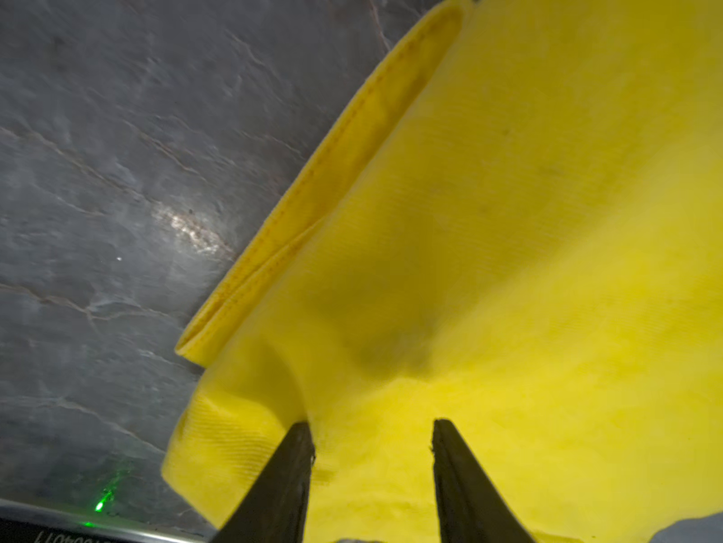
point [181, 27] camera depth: 8.5 centimeters
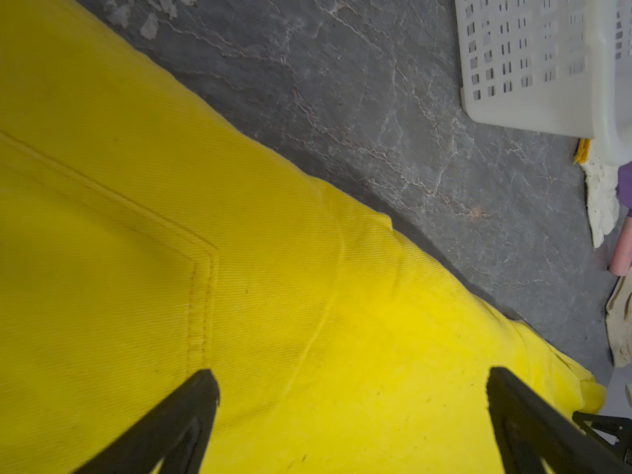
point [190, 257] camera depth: 13.1 centimeters
